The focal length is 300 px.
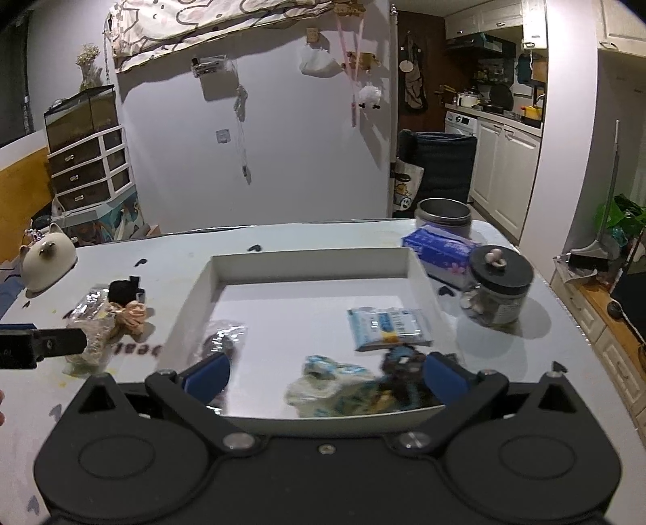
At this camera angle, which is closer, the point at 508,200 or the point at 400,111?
the point at 508,200

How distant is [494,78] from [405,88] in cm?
99.2

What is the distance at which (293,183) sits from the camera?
1.214 m

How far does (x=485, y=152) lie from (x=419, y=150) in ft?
4.655

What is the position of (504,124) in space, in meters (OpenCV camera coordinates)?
(1.312, -1.169, 1.752)

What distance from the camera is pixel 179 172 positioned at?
115.0 centimetres

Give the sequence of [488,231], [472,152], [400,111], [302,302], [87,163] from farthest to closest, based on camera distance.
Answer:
[400,111], [472,152], [87,163], [488,231], [302,302]

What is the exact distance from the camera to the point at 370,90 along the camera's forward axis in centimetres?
94.9

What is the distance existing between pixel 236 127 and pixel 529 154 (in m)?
1.788

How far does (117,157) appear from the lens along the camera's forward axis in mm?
981

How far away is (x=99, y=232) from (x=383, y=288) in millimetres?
1128

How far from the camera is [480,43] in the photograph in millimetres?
1791

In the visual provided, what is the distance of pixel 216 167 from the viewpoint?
45.38 inches

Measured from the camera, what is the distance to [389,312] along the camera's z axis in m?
0.407

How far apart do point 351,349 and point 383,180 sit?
3.345 ft

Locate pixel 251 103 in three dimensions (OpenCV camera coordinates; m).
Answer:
(-0.307, -0.693, 1.005)

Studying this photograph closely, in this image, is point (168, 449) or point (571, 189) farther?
point (571, 189)

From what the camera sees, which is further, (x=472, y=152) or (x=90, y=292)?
(x=472, y=152)

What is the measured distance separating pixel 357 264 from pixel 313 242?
5.68 inches

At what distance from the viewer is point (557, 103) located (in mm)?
1117

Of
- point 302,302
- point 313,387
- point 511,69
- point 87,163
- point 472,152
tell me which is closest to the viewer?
point 313,387

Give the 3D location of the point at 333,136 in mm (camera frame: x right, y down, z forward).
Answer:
(16, -574, 1103)

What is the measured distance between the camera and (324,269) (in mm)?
480
